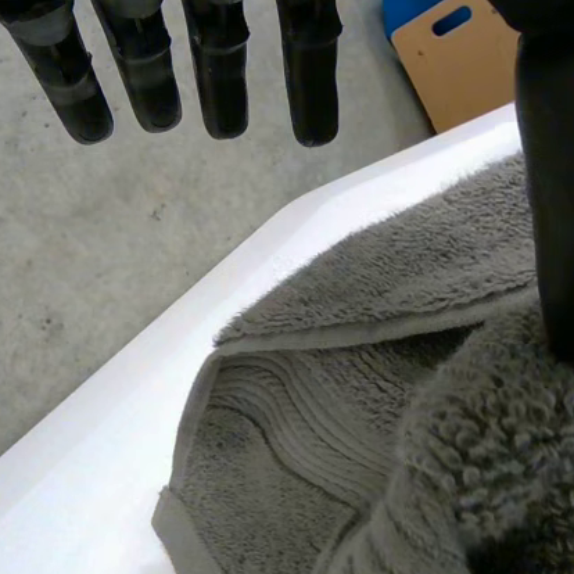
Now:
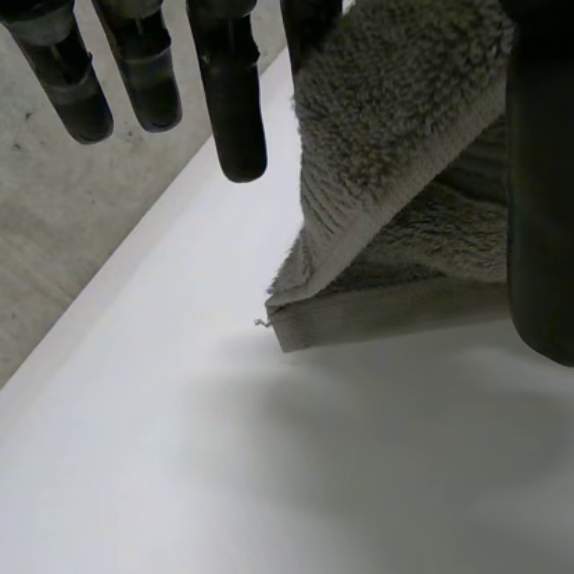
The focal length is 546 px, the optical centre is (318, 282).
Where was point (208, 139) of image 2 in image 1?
[143, 330]
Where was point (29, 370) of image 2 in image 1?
out of view
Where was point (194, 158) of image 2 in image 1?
[119, 353]
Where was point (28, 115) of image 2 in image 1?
out of view
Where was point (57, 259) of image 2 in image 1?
out of view
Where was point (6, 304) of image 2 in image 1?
out of view
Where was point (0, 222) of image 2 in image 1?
out of view
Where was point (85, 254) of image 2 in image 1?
out of view
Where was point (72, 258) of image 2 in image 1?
out of view
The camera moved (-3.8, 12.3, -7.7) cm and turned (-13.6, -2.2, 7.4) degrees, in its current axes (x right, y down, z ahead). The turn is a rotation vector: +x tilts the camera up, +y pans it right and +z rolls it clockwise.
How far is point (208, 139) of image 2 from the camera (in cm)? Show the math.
In image 1: (143, 330)
Lens distortion: small
Corrected for the turn = (143, 330) rotated by (13.6, 2.2, -7.4) degrees = (165, 221)
Parallax in y = 221 − 139 = 82 px
Pixels from centre = 221 − 282 = -61 px
Depth = (focal length × move down − pixels from centre × move ahead) ÷ parallax = (546 × 12.3 − (-61) × (-7.7)) ÷ 82 = (6715.8 − 469.7) ÷ 82 = 6246.1 ÷ 82 = 76.2 cm
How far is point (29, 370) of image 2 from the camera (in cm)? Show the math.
In image 1: out of view, so can't triangulate
Depth by eye ≈ 52.0 cm
